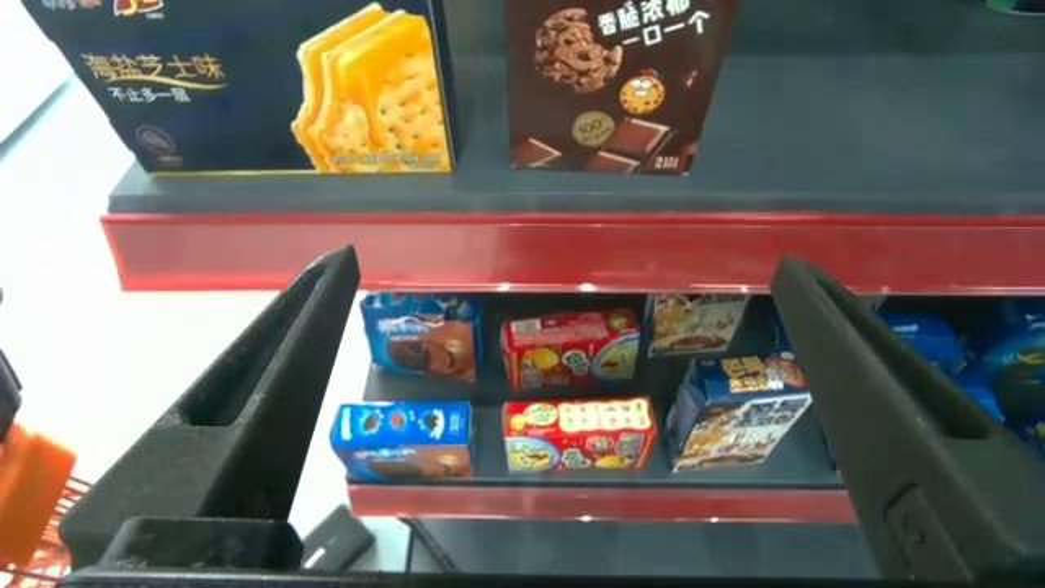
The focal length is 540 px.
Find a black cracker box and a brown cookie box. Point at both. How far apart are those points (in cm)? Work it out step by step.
Black cracker box: pixel (271, 82), depth ≈ 23.9 cm
Brown cookie box: pixel (611, 82), depth ≈ 23.2 cm
Difference across the image ≈ 15.1 cm
Depth difference = 23.9 − 23.2 = 0.7 cm
Distance = √(difference across the image² + depth difference²) = √(15.1² + 0.7²) = 15.1 cm
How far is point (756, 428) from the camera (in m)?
0.498
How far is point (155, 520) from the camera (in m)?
0.063
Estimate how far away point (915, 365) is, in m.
0.090
